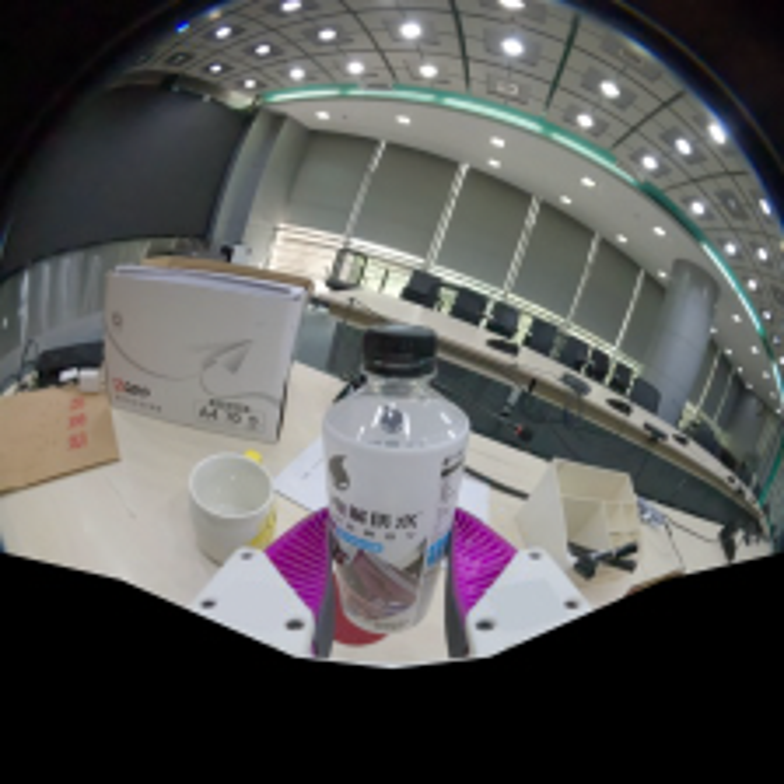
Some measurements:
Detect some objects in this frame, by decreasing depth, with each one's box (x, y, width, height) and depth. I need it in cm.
1. black office chair: [584, 350, 25, 32]; 478.2 cm
2. black office chair: [609, 364, 25, 32]; 476.7 cm
3. black office chair: [556, 336, 32, 35]; 454.0 cm
4. black office chair: [326, 248, 42, 42]; 452.9 cm
5. black office chair: [486, 301, 36, 39]; 452.6 cm
6. black office chair: [448, 287, 38, 39]; 441.4 cm
7. black office chair: [525, 318, 31, 39]; 440.2 cm
8. black office chair: [399, 270, 42, 38]; 437.1 cm
9. black office chair: [630, 378, 32, 35]; 251.6 cm
10. white paper sheet: [273, 438, 217, 84]; 38.3 cm
11. beige desk organizer: [518, 458, 126, 123]; 37.0 cm
12. white cardboard box: [105, 266, 203, 175]; 33.8 cm
13. white mug: [189, 452, 87, 112]; 28.3 cm

